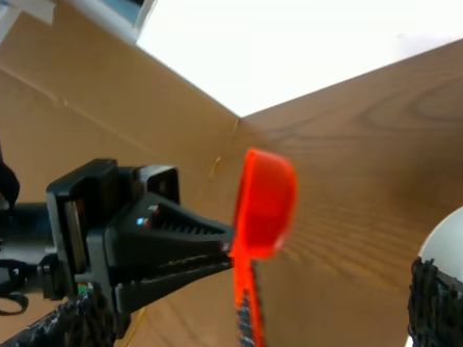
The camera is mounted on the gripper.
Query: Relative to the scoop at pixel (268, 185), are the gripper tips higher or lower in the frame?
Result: Lower
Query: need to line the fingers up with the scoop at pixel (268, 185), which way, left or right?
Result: Right
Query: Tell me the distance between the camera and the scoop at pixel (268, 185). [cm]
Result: 18.1 centimetres
